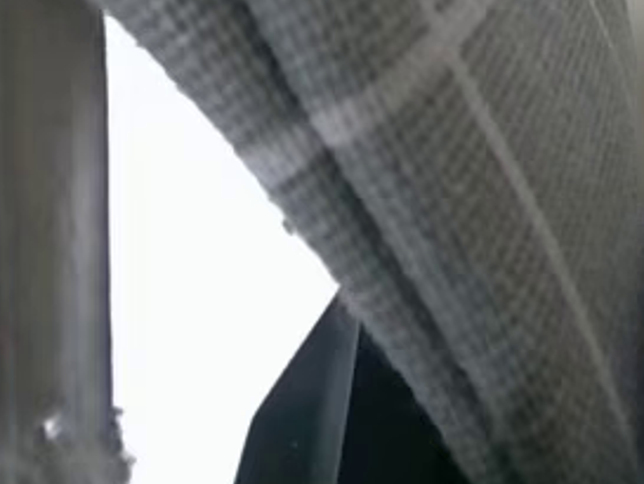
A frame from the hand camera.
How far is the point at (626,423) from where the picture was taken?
2.5in

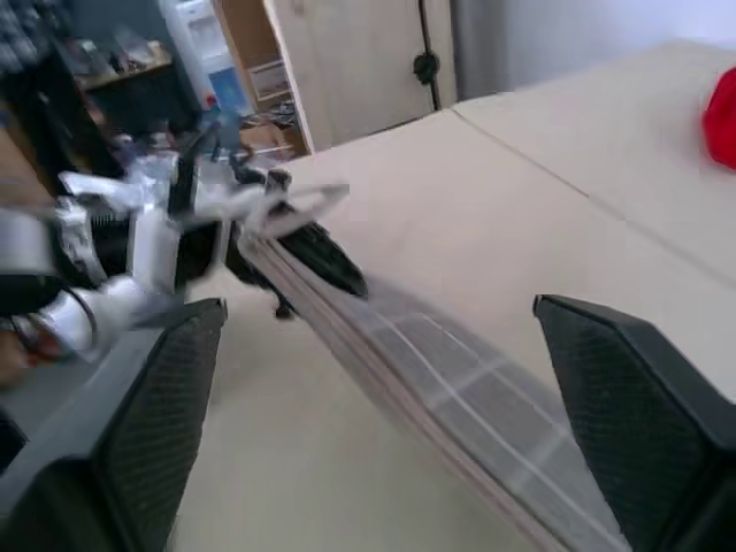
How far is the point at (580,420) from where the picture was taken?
3.3in

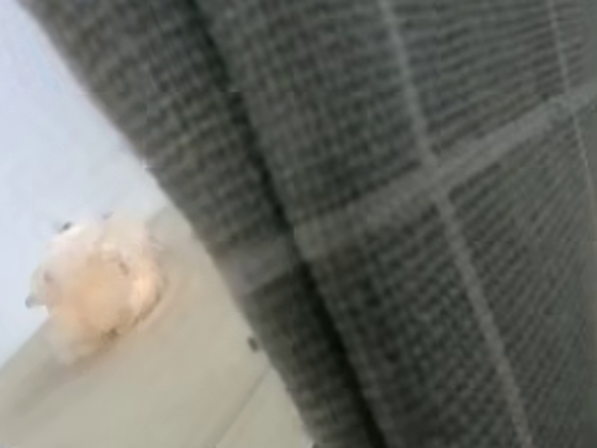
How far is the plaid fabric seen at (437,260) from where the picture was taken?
2.2in

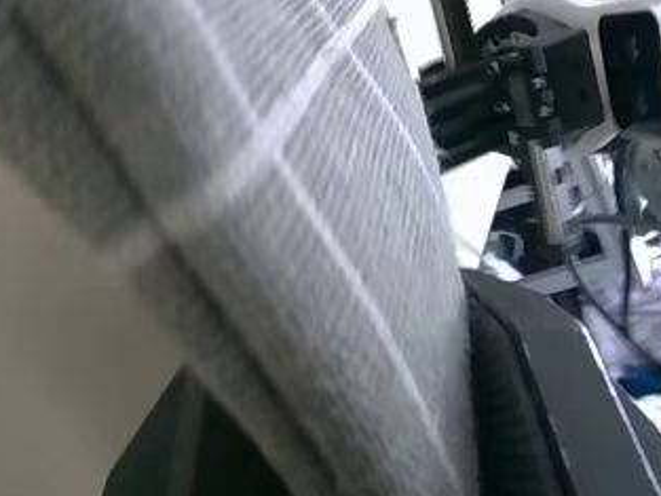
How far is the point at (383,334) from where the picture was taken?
2.4in

